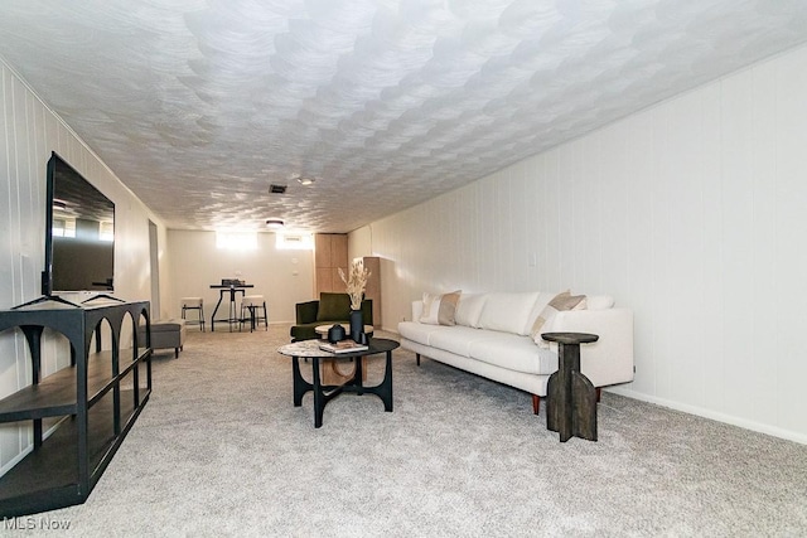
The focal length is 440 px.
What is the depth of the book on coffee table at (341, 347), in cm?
338.3
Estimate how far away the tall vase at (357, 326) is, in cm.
362.7
